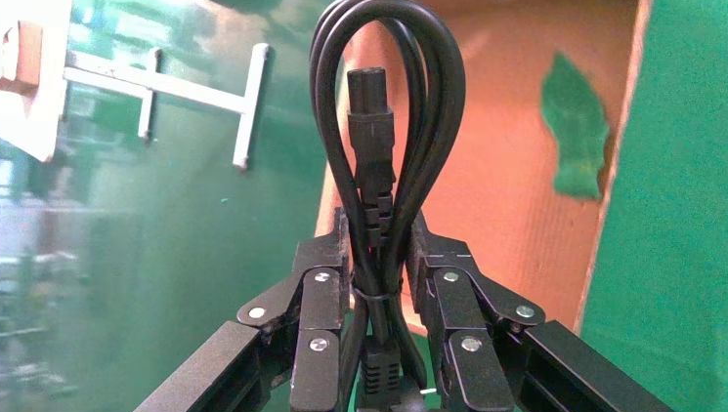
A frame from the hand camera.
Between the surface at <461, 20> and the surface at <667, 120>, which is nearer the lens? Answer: surface at <667, 120>
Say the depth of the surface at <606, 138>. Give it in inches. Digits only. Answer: 10.5
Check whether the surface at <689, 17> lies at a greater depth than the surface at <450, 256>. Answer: Yes.
